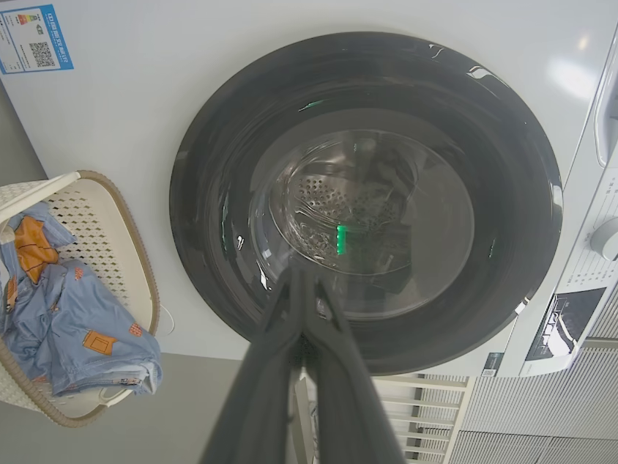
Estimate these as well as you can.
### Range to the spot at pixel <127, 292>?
560 mm.

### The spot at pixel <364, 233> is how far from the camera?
523 mm.

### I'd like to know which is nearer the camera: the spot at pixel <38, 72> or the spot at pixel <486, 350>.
The spot at pixel <38, 72>.

